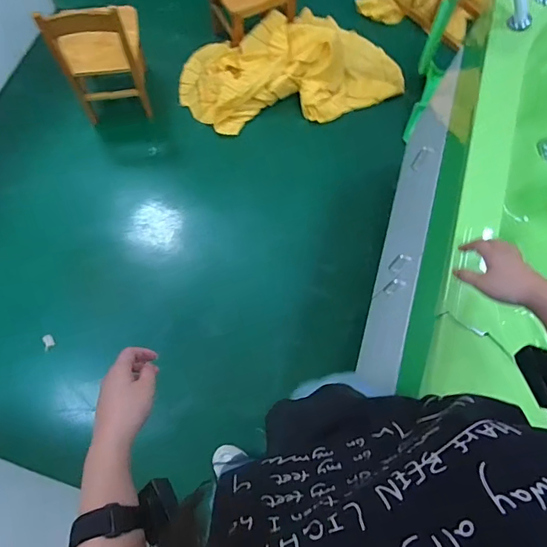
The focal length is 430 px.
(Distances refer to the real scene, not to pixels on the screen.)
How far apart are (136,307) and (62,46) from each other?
3.573ft

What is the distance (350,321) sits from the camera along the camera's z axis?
4.818 feet

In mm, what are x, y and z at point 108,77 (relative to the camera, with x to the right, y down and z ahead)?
(-631, -751, 1621)

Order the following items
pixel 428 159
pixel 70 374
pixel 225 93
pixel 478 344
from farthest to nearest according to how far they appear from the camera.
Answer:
pixel 70 374 > pixel 225 93 > pixel 428 159 > pixel 478 344

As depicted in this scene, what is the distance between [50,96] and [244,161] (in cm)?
109.1

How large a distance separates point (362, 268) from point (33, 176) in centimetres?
167.6

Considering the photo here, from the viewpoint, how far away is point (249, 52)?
172.1cm

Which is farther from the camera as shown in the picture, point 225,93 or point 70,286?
point 70,286

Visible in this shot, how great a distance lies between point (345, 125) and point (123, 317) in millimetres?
1326

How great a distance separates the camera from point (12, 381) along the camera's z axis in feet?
5.632

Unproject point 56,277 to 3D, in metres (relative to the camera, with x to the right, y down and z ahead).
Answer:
(-1.030, 0.021, 2.009)

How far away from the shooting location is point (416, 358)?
867 millimetres

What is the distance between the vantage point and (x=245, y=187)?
5.819ft

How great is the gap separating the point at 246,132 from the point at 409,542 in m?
1.741

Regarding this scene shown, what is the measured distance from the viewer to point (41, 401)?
1.740 metres

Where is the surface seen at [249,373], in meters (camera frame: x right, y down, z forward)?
(-0.086, 0.363, 1.551)

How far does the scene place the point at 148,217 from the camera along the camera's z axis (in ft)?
5.493

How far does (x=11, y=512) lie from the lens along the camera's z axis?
4.990ft

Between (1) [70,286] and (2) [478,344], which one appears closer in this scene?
(2) [478,344]

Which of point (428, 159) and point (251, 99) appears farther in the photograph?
point (251, 99)

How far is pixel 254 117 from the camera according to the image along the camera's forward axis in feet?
5.843

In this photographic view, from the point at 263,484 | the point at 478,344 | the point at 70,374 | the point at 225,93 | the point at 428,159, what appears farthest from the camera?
the point at 70,374

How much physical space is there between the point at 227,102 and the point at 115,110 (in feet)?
1.493
